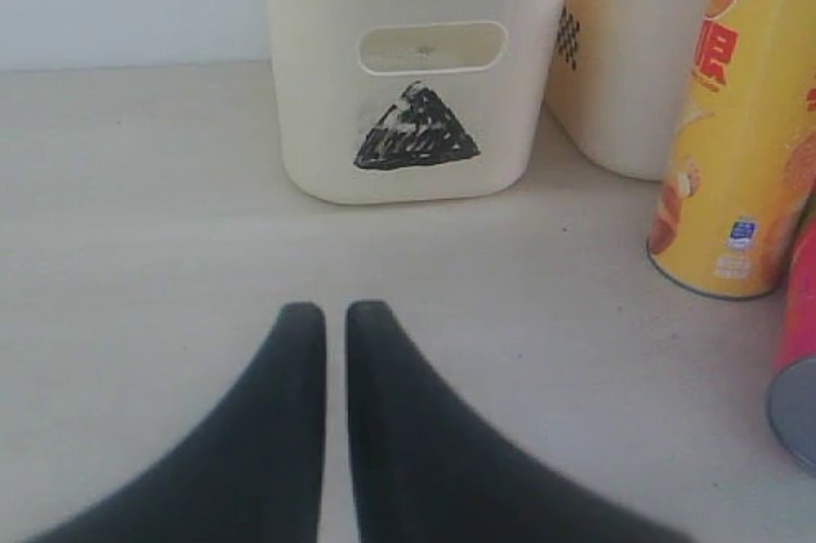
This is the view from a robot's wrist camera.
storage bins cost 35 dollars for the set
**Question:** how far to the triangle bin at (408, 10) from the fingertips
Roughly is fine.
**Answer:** 312 millimetres

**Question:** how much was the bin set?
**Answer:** 35 dollars

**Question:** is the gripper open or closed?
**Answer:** It's almost closed, with just a thin gap between the fingers.

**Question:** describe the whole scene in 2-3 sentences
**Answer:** Two dark gripper fingers reach in from the bottom over a pale, mostly bare surface. At the back is an off-white bin with a slot and a scribbled black triangle, with another off-white bin with a checkered mark to its right. A yellow can stands upright on the right, and part of a pink can shows at the right edge.

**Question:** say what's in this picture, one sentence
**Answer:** A dark two-fingered gripper over a pale tabletop, with two off-white bins at the back and a yellow can and a pink can on the right.

